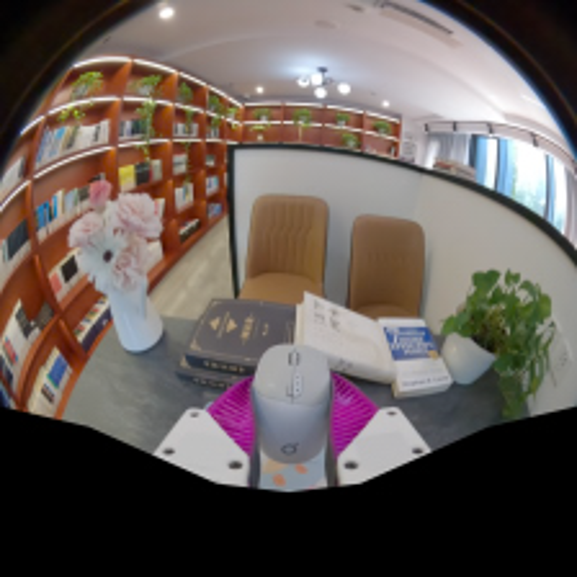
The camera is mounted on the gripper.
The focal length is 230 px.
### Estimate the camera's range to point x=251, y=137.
~11.8 ft

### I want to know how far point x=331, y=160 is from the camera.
~3.5 ft

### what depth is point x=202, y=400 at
~1.2 ft

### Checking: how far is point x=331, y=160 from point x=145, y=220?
~3.6 ft

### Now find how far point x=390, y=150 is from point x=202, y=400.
~15.5 ft

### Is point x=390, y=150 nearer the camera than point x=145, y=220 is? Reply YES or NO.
NO

